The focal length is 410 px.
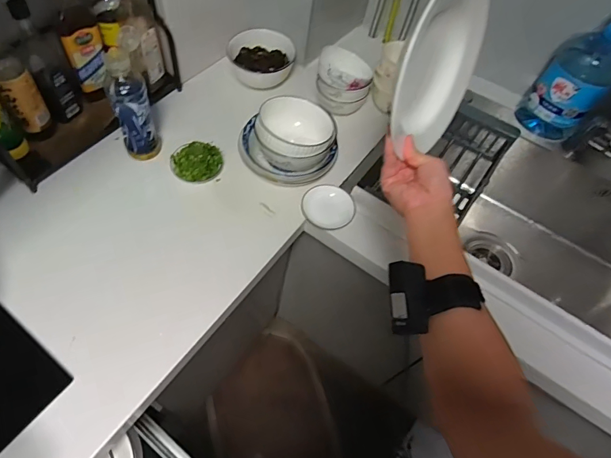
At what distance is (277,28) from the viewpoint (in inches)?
36.00

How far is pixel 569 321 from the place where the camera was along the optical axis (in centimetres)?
69.4

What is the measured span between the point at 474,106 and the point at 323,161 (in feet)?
1.442

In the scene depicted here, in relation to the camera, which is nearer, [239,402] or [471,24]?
[471,24]

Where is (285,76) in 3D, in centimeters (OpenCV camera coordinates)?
(-5.0, -34.0, 91.7)

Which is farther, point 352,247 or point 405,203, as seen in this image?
point 352,247

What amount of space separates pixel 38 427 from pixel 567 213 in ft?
3.688

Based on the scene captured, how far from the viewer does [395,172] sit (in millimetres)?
516

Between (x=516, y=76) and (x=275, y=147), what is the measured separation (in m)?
0.771

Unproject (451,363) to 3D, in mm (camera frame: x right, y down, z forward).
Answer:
(126, 119, 376)

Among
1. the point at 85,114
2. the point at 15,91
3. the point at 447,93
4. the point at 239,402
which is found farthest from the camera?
the point at 239,402

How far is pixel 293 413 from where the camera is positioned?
4.248 ft

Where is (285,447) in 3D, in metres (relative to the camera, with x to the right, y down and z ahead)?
(-0.067, 0.672, 1.238)

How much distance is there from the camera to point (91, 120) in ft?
2.659

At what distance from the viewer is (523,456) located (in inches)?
11.79

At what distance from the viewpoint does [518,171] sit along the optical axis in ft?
3.360

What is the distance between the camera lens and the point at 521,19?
1.076 m

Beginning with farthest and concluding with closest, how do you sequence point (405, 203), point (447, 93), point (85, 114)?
point (85, 114) > point (447, 93) > point (405, 203)

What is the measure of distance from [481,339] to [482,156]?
28.78 inches

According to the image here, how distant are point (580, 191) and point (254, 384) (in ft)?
3.309

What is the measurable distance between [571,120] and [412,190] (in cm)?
61.0

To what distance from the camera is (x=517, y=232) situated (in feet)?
3.520

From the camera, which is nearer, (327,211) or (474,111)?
(327,211)
